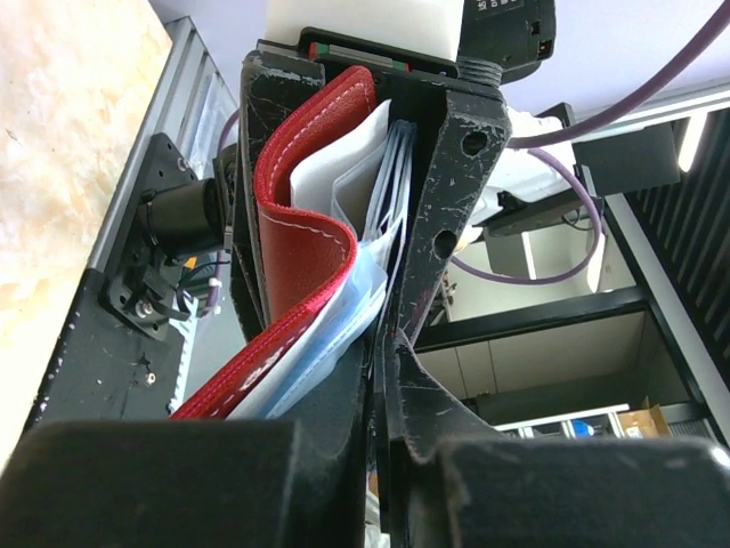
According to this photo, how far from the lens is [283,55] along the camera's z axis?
0.14m

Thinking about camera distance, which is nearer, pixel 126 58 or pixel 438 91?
pixel 438 91

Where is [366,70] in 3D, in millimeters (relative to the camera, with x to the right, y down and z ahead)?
(0, -56, 136)

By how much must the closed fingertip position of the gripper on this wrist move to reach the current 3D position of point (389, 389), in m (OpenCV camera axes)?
(0.000, 0.004, -0.051)

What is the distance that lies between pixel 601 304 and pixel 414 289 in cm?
460.9

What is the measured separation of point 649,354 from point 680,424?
718mm

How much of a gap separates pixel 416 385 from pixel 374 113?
7.6cm

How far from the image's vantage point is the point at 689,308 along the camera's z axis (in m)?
3.98

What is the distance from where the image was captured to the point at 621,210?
14.977ft

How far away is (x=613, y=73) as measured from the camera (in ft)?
2.22

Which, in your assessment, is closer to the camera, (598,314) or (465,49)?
(465,49)

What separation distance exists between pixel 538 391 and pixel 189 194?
4636 millimetres

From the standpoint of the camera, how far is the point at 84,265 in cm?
35.3

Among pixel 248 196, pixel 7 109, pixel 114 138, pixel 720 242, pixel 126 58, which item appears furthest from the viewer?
pixel 720 242

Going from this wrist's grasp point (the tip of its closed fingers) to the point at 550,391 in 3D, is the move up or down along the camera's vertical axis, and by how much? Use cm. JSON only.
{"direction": "down", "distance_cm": 106.3}

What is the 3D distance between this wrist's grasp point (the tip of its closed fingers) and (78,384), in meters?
0.26

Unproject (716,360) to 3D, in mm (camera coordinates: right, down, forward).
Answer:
(2775, 680, 3766)

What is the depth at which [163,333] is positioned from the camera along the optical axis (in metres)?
0.41

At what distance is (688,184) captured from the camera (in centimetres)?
363.3

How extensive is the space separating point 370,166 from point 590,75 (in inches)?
26.43

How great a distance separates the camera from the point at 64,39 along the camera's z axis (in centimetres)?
37.8

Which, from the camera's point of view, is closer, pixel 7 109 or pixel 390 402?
pixel 390 402

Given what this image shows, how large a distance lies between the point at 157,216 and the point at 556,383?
473.7 cm

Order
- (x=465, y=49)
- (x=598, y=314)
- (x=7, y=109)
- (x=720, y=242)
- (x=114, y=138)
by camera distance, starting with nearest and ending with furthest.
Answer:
(x=465, y=49)
(x=7, y=109)
(x=114, y=138)
(x=720, y=242)
(x=598, y=314)

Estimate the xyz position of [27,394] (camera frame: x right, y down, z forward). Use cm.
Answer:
(-19.4, 6.9, 28.7)

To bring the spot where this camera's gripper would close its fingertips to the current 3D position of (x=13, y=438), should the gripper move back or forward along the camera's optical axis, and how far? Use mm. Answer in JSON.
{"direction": "forward", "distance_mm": 123}

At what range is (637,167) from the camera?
865 mm
